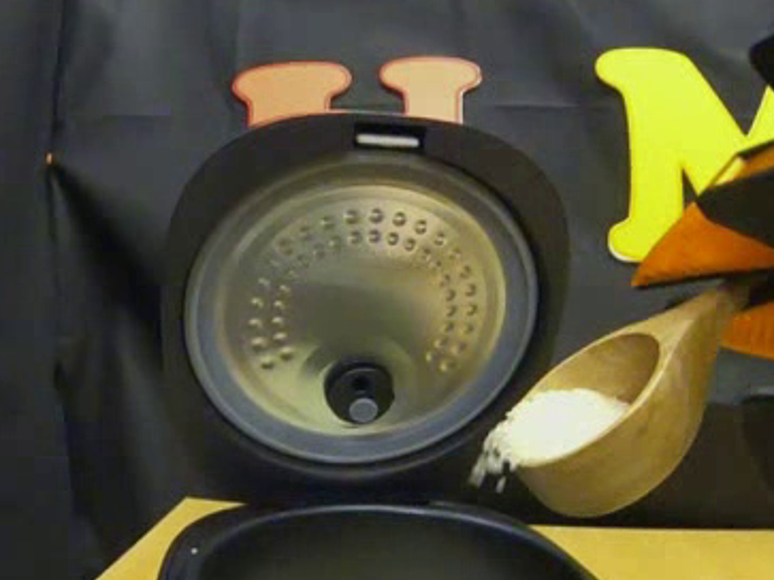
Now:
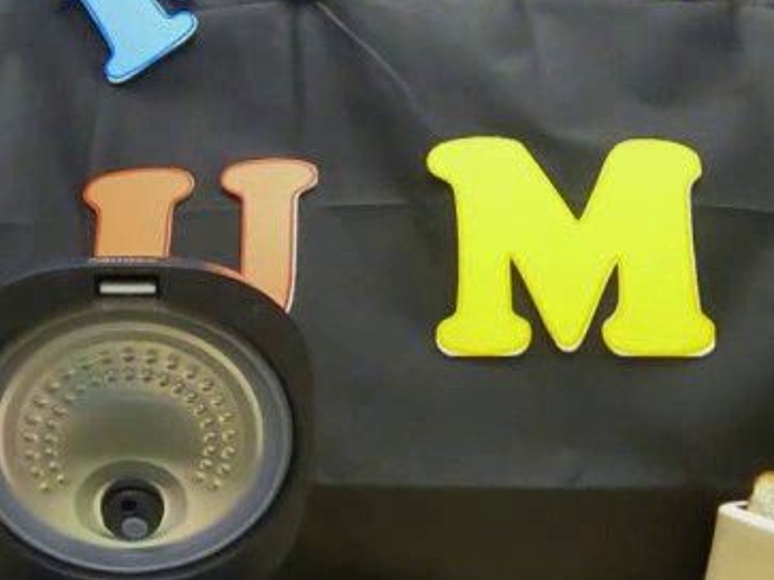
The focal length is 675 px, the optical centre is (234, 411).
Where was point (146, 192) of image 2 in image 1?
[300, 85]
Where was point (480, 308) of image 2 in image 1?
[652, 214]
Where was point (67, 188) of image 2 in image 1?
[214, 81]
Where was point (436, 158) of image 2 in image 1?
[603, 65]
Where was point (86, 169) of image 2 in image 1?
[233, 63]
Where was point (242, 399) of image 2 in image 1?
[490, 268]
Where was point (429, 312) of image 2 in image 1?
[601, 215]
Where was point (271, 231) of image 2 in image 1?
hidden
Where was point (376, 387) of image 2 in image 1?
hidden
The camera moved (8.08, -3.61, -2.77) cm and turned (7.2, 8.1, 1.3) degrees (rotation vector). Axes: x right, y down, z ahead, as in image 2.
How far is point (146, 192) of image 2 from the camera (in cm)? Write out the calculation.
In image 1: (300, 85)
Lens distortion: too large to triangulate
Depth by eye ≈ 84.2 cm
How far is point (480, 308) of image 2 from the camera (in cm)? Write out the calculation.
In image 1: (652, 214)
Lens distortion: too large to triangulate
Depth by eye ≈ 72.0 cm
